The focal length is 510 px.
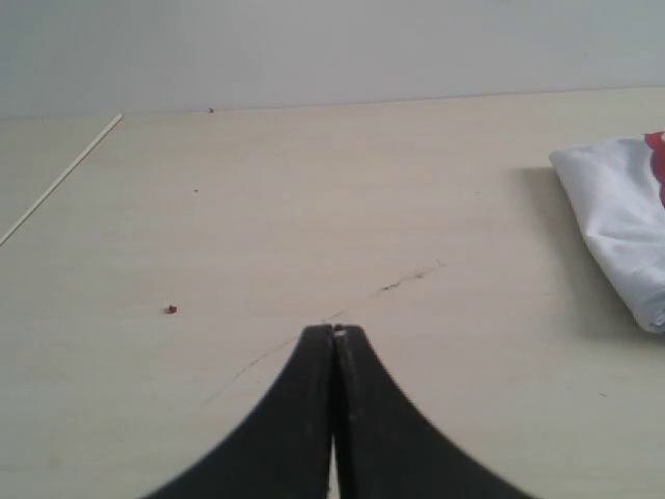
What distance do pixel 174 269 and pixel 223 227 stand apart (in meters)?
0.07

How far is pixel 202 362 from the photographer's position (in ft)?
1.11

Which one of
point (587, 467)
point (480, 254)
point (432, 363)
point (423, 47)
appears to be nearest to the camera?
point (587, 467)

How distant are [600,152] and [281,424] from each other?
471 millimetres

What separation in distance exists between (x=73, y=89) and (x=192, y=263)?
15.50 inches

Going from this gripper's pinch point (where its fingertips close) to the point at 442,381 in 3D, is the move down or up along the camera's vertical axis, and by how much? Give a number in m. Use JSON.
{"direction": "down", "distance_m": 0.062}

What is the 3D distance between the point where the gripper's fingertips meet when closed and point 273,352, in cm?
23.1

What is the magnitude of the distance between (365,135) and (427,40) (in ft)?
0.48

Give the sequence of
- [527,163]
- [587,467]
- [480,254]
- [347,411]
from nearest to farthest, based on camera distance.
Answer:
[347,411] → [587,467] → [480,254] → [527,163]

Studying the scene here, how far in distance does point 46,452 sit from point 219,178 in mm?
309

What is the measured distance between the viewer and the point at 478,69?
64.8 cm

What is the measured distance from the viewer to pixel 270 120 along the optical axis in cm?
65.6

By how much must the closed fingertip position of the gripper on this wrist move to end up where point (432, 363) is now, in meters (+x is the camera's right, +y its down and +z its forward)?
(0.063, 0.054, 0.204)

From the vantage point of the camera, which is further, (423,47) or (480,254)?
(423,47)

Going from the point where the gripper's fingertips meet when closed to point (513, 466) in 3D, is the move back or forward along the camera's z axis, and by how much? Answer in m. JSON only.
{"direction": "forward", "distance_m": 0.147}

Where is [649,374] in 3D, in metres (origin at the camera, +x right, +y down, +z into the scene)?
(0.187, 0.087, 0.304)

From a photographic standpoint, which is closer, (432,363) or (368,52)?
(432,363)

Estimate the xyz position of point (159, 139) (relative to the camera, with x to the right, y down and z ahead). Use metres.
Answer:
(-0.210, -0.107, 0.631)

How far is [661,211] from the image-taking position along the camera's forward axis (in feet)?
1.33

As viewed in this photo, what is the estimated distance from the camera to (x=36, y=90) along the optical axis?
0.68m

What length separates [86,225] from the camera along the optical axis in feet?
1.59

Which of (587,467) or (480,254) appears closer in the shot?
(587,467)

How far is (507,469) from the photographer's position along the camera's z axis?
0.27 meters

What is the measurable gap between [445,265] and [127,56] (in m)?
0.49

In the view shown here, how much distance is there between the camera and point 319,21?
2.012 ft

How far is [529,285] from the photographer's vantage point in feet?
1.23

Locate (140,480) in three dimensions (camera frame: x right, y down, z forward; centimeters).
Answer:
(-10.2, 13.6, 27.7)
